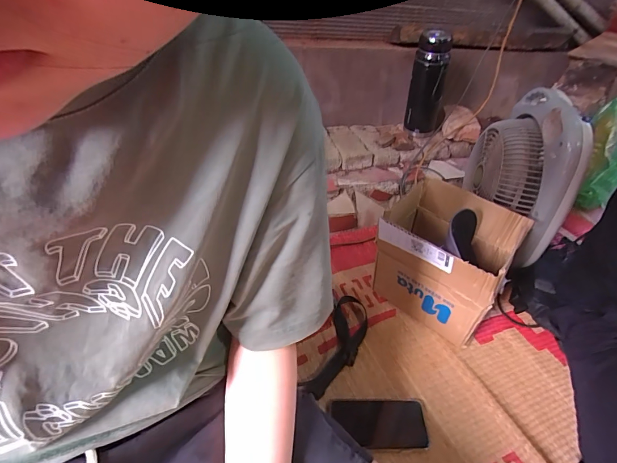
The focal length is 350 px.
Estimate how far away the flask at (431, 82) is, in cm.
102.4
